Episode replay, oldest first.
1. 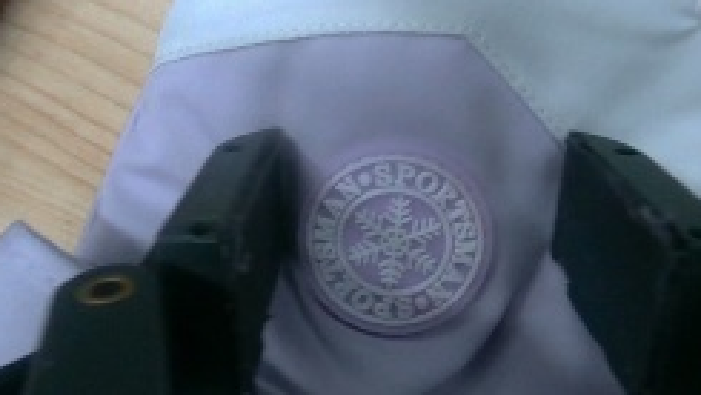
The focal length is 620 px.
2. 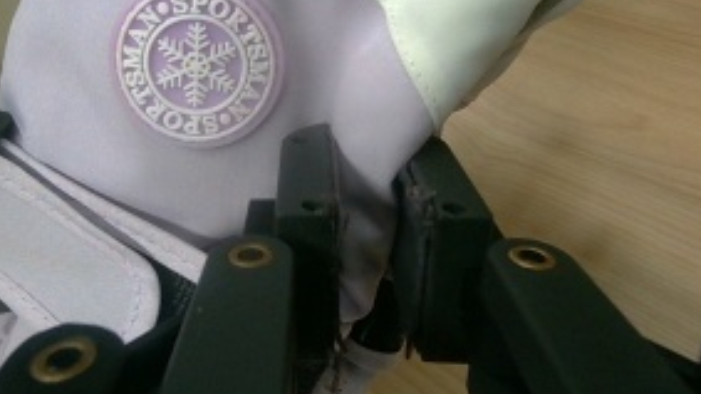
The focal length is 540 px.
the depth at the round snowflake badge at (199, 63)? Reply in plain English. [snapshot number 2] Looks like 9.4 cm.
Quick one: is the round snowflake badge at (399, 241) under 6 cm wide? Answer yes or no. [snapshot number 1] yes
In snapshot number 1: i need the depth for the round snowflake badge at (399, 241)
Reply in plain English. It's about 9.3 cm away.
